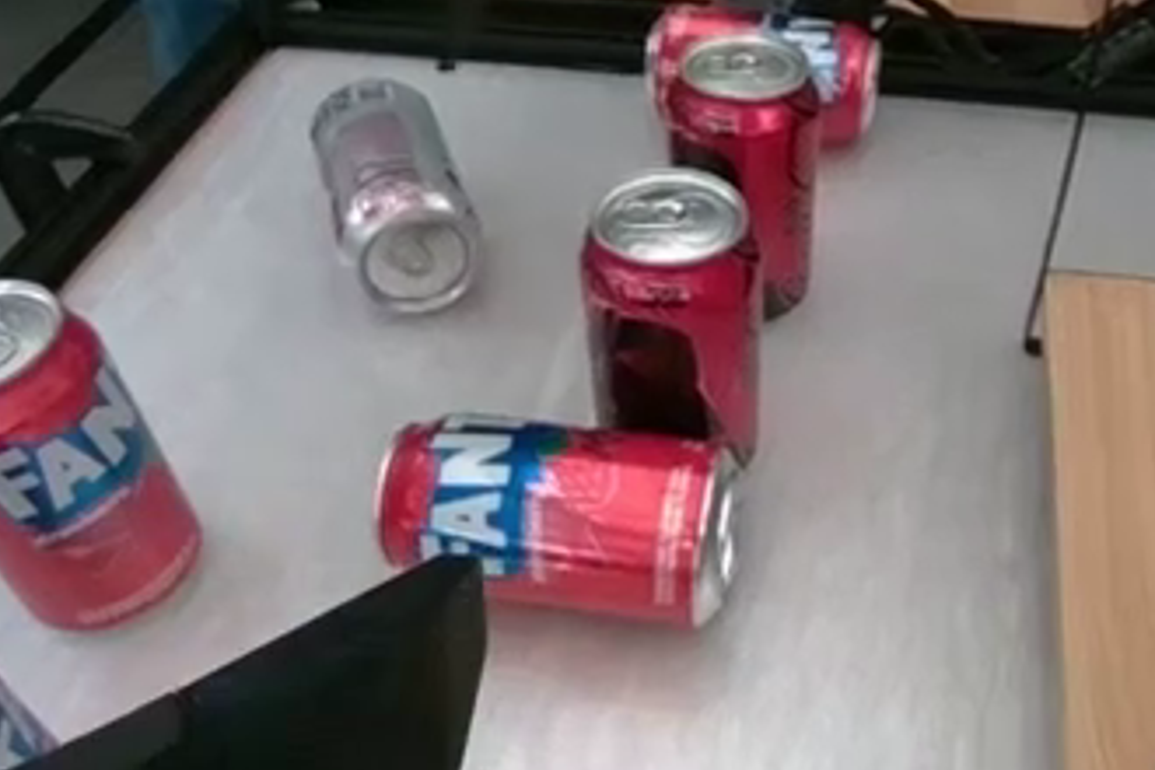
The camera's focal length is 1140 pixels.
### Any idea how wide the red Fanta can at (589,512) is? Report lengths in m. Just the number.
0.062

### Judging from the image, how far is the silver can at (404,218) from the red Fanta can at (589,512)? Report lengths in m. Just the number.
0.193

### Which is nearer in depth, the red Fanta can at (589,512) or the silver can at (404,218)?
red Fanta can

